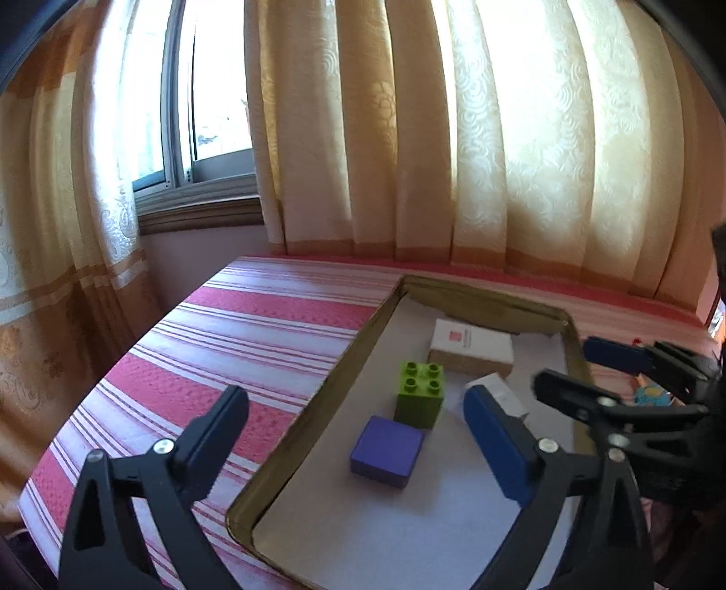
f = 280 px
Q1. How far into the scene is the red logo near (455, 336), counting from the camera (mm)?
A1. Roughly 236 millimeters.

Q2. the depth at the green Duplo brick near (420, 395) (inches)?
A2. It's 6.7 inches away.

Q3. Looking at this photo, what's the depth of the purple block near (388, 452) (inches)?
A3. I'd say 6.0 inches.

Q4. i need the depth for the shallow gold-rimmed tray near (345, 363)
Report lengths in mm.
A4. Maybe 196 millimeters.

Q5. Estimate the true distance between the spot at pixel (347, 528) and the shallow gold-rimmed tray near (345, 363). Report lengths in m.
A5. About 0.114 meters.

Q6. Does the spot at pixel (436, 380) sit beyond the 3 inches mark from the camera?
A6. Yes

